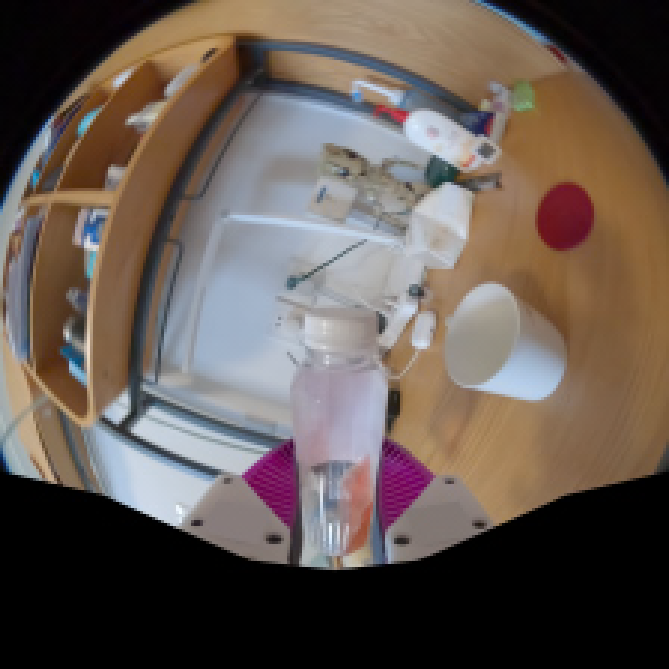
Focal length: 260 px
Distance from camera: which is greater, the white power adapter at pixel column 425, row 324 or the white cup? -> white power adapter
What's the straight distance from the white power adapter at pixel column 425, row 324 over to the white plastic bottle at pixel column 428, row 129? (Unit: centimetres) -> 31.1
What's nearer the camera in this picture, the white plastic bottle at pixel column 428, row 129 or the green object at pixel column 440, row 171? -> white plastic bottle
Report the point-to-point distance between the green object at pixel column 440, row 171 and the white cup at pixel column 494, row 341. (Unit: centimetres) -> 39.0
